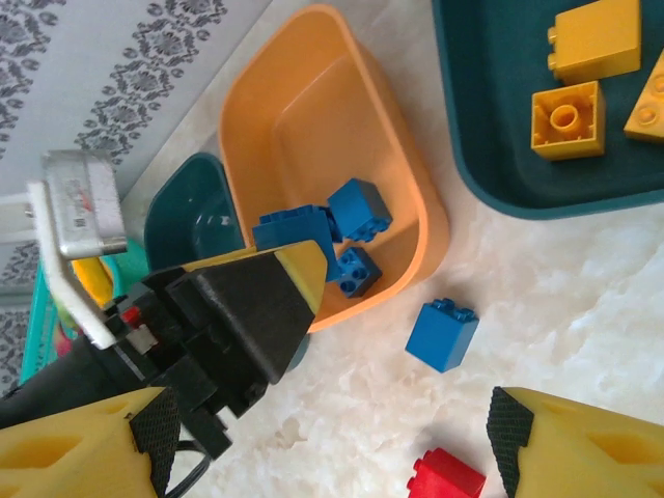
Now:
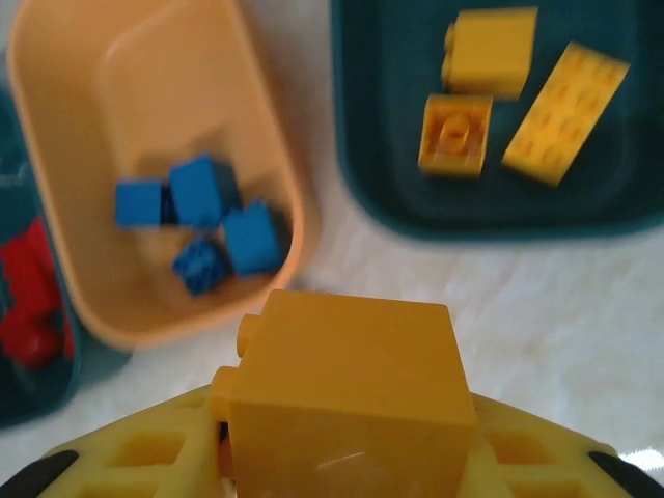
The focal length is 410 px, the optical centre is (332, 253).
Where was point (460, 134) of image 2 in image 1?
[569, 118]
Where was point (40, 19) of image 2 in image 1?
[235, 106]
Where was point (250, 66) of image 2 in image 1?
[379, 102]
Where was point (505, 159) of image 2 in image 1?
[627, 131]
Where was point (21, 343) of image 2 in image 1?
hidden
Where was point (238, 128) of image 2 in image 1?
[376, 156]
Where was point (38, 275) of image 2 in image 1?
hidden
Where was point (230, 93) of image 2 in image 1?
[368, 130]
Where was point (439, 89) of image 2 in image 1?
[551, 85]
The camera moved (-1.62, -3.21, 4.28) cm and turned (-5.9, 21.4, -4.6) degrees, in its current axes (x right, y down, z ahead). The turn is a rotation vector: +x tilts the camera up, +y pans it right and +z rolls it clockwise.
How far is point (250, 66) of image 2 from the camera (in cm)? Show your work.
Match in image 1: (379, 102)
Lens distortion: small
Corrected for the turn = (379, 102) rotated by (5.9, -21.4, 4.6) degrees = (237, 46)
Disparity in y = 46 - 66 = -20 px
Pixels from centre = 46 - 253 = -207 px
Depth = (focal length · move down - pixels from centre · move ahead) / disparity = (410 · (-3.21) - (-207) · 4.28) / (-20) = (-1316.1 - (-885.96)) / (-20) = -430.14 / (-20) = 21.5 cm
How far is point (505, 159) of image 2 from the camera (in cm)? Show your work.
Match in image 1: (627, 131)
Lens distortion: small
Corrected for the turn = (627, 131) rotated by (5.9, -21.4, 4.6) degrees = (451, 124)
Disparity in x = 451 - 505 = -54 px
Pixels from centre = 451 - 332 = 119 px
Depth = (focal length · move right - pixels from centre · move ahead) / disparity = (410 · (-1.62) - 119 · 4.28) / (-54) = (-664.2 - 509.32) / (-54) = -1173.52 / (-54) = 21.7 cm
